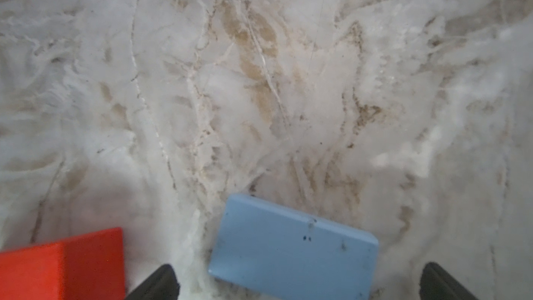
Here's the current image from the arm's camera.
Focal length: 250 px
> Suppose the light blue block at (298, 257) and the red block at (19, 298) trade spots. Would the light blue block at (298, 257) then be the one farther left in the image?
Yes
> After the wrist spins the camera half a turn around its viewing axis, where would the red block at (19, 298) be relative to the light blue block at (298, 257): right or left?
Right
